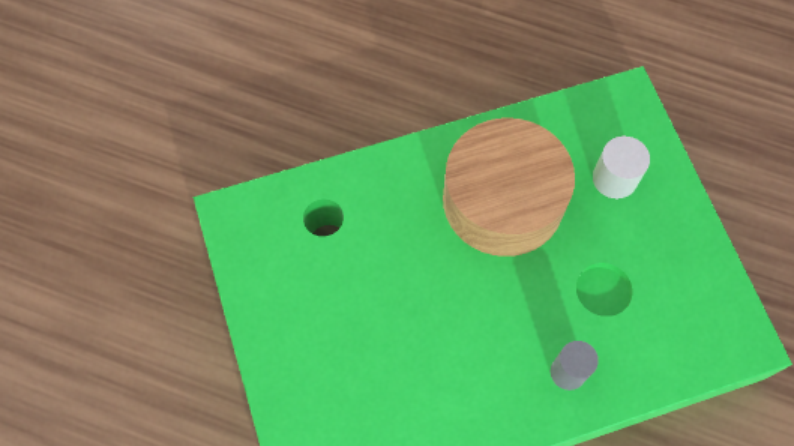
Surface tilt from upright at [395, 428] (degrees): 90
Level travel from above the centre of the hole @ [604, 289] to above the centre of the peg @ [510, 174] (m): 0.048
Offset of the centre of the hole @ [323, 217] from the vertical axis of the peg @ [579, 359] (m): 0.102
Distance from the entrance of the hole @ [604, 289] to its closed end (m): 0.005
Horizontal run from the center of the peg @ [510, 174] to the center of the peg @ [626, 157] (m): 0.042
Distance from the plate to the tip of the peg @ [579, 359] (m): 0.018
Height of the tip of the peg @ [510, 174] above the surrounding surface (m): 0.020
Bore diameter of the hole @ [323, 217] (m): 0.015
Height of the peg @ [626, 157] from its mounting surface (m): 0.016
